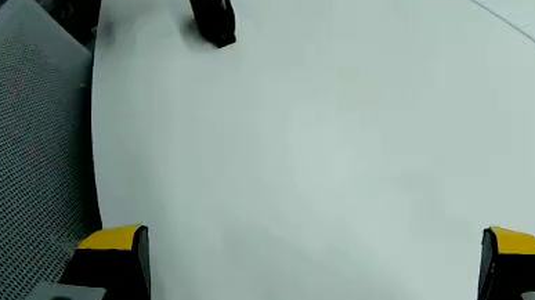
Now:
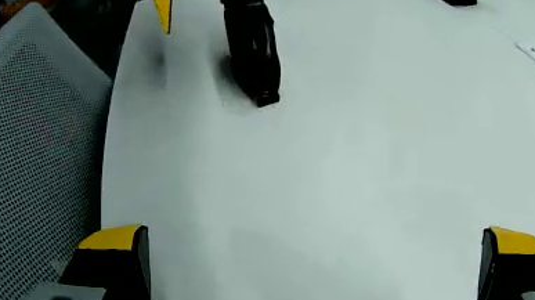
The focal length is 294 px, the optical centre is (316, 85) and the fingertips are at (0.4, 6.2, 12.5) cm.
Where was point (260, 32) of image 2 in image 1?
out of view
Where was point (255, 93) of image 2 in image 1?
[214, 38]
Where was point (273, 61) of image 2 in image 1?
[228, 12]
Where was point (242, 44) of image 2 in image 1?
[202, 0]
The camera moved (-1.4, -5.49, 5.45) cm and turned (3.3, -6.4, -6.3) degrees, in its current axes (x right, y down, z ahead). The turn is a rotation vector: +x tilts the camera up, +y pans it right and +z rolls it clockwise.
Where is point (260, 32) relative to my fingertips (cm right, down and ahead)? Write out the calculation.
Match in image 1: out of view, so can't triangulate
Depth ≈ 28.9 cm
Right of the camera ≈ -5.7 cm
Down from the camera ≈ -5.4 cm
Offset = (right, down, depth) − fingertips = (-5.7, -5.4, 28.9) − (0.4, 6.2, 12.5) = (-6.1, -11.6, 16.4) cm
Between the fingers? no
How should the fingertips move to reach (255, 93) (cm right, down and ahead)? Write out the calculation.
Match in image 1: (214, 38)
Lens distortion: too large to triangulate
Depth ≈ 29.4 cm
Right of the camera ≈ -6.3 cm
Down from the camera ≈ 0.8 cm
Offset = (right, down, depth) − fingertips = (-6.3, 0.8, 29.4) − (0.4, 6.2, 12.5) = (-6.7, -5.4, 16.9) cm
Between the fingers? no
